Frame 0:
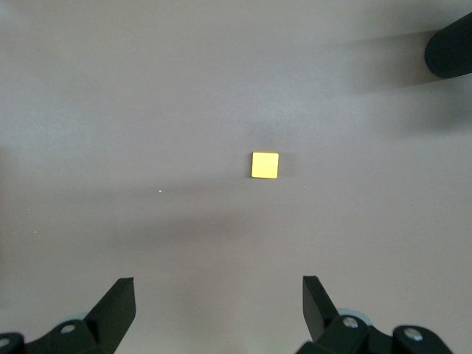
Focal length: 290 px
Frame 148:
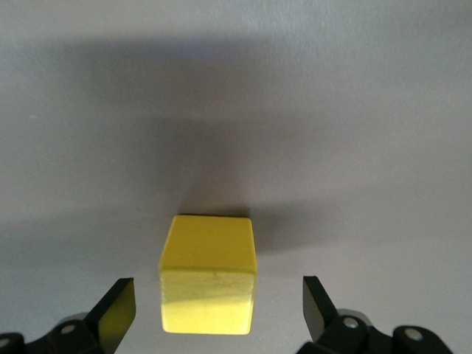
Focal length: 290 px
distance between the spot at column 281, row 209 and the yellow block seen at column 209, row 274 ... 6.7 centimeters
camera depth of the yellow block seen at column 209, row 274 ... 14.4 centimeters
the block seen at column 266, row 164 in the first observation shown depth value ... 55.9 centimeters
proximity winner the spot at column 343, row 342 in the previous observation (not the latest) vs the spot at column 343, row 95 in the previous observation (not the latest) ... the spot at column 343, row 342 in the previous observation (not the latest)
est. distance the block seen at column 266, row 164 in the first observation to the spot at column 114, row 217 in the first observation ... 36.5 centimeters
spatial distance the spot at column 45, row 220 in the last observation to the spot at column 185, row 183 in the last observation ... 9.7 centimeters
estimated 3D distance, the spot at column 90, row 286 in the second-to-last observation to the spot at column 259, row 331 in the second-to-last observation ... 41.2 centimeters
